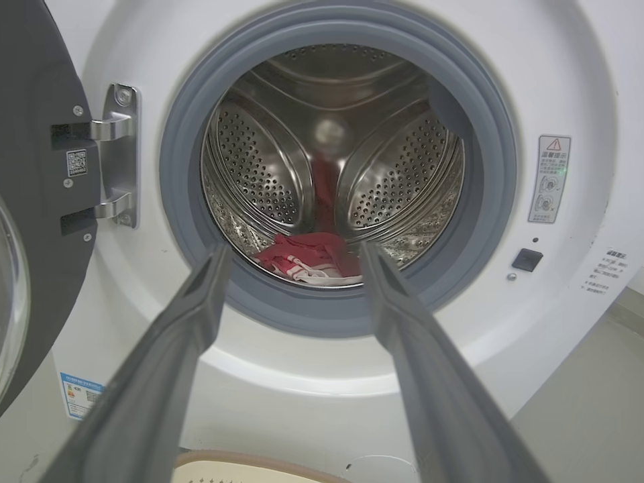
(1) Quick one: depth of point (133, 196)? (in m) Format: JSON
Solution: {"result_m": 0.326}
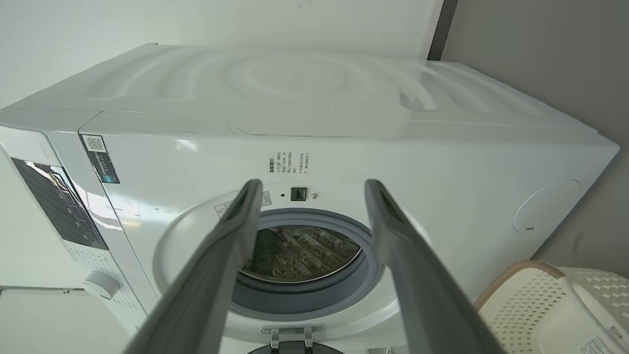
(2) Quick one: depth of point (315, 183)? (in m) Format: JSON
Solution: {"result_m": 0.363}
